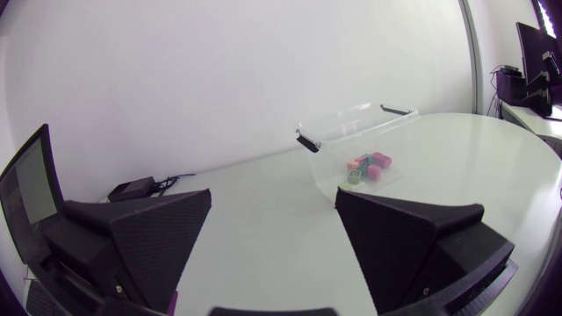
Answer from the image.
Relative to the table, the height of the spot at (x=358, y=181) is four centimetres.
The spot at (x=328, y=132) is thirteen centimetres above the table.
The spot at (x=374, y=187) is zero centimetres above the table.
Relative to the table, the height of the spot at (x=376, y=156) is ten centimetres.
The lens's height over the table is thirty-two centimetres.
